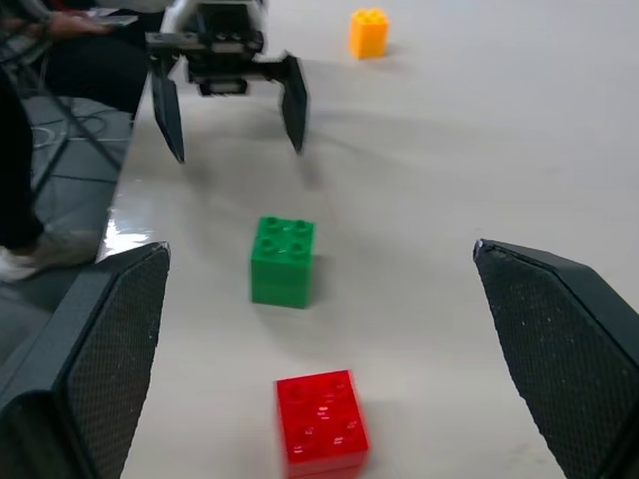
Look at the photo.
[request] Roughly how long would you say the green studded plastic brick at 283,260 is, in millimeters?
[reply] That's around 46 mm.
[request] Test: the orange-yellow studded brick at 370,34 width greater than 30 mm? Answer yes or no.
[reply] Yes
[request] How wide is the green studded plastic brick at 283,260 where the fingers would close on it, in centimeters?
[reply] Around 3.0 cm across.
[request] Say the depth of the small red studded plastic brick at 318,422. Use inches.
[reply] It's about 6.2 in away.
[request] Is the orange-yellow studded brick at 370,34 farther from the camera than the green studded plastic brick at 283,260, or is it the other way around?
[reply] The orange-yellow studded brick is the farther one.
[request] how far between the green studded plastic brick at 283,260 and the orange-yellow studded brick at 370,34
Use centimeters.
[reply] Looks like 32.4 cm.
